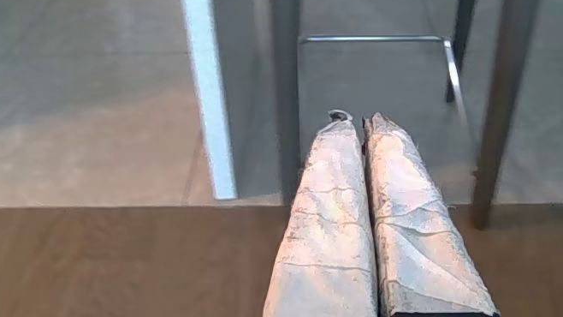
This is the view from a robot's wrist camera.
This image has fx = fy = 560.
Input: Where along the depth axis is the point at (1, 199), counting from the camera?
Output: 44.1 in.
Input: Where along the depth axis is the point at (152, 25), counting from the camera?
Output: 67.2 in.
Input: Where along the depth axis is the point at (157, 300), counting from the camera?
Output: 36.0 in.
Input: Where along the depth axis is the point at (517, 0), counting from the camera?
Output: 29.3 in.
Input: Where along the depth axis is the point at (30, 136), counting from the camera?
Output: 50.4 in.
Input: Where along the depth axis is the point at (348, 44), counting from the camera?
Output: 61.8 in.
